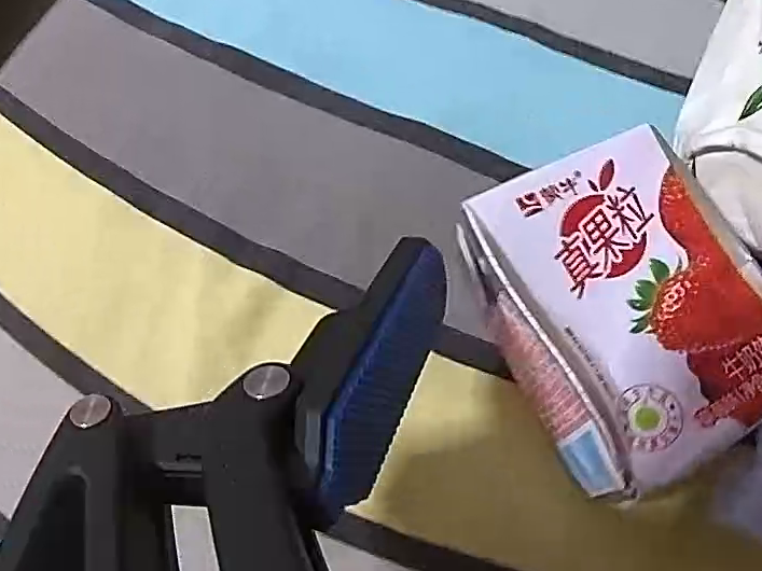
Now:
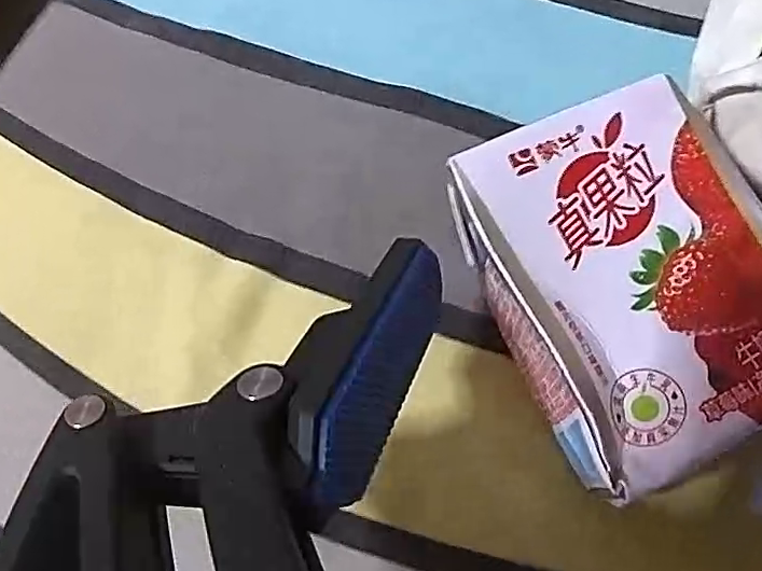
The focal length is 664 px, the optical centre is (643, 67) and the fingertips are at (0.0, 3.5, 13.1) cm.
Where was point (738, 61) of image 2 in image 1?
[720, 123]
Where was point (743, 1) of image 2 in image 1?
[729, 67]
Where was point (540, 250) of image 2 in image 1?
[548, 283]
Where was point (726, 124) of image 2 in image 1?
[706, 177]
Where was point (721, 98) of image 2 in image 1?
[702, 155]
